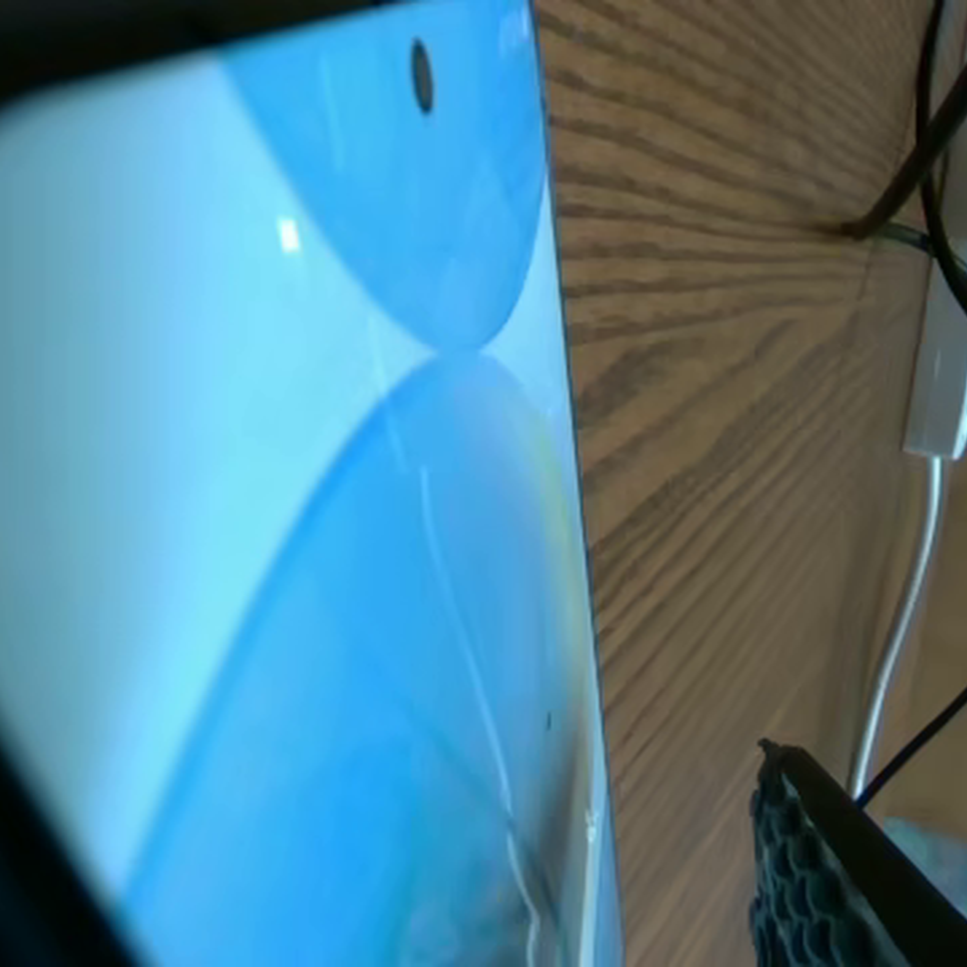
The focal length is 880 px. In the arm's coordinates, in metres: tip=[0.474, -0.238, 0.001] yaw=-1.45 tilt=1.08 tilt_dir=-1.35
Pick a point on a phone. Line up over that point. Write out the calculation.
Phone: at (143, 323)
Going straight down, the gripper lands at: (465, 752)
Error right in the picture ≈ -0.035 m
Error up in the picture ≈ 0.057 m
Picture right, in the arm's axes = (cos(yaw), sin(yaw)) = (cos(-1.45), sin(-1.45)) = (0.121, -0.993)
Picture up, in the arm's axes = (-sin(yaw), cos(yaw)) = (0.993, 0.121)
Move = error right · picture right + error up · picture up = -0.035 · (0.121, -0.993) + 0.057 · (0.993, 0.121) = (0.052, 0.042) m
New position = tip + move = (0.474, -0.238) + (0.052, 0.042) = (0.526, -0.196) m
Distance to move = √(0.052² + 0.042²) = 0.067 m
Already lined up (within 0.02 m)? 0.067 ≥ 0.02, so no
